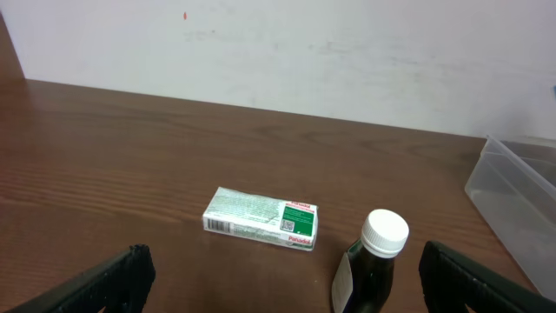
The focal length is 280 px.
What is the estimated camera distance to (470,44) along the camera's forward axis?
0.530 m

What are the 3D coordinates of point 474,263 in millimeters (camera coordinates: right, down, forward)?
(52, 29, 75)

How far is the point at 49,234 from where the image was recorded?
11.31 inches

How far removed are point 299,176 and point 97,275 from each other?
1.195 ft

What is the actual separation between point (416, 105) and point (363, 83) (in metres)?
0.127

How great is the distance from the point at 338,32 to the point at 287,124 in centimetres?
19.9

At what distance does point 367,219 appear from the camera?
20.6 centimetres

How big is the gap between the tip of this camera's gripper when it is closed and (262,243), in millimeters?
223

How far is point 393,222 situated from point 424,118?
493 mm

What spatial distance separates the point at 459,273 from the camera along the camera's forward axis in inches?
2.94

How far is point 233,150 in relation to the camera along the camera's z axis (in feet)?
1.536

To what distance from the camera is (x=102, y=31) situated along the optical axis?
557 mm

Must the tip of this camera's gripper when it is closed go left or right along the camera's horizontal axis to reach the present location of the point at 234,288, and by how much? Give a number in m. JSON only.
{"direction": "left", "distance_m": 0.042}

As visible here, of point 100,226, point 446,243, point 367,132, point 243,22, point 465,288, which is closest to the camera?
point 465,288

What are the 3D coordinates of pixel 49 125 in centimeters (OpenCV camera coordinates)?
(-38.8, -5.3, 46.9)

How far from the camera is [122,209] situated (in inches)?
12.92

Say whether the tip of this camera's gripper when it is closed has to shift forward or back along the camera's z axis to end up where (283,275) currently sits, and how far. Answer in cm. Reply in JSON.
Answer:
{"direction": "forward", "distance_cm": 18.4}

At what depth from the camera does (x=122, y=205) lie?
33.3cm

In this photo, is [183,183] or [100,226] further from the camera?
[183,183]

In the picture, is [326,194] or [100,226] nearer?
[100,226]

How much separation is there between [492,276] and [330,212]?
30.2 centimetres

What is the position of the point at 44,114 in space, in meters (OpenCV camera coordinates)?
(-0.422, -0.077, 0.499)

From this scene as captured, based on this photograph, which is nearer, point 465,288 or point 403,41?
point 465,288

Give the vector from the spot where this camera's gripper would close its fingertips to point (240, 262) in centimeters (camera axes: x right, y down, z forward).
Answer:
(-4.0, 7.3, 19.1)

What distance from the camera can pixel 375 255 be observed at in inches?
7.85

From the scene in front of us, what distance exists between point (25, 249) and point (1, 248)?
2.2 centimetres

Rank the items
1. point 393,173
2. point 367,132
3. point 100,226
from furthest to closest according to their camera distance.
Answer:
point 367,132 → point 393,173 → point 100,226
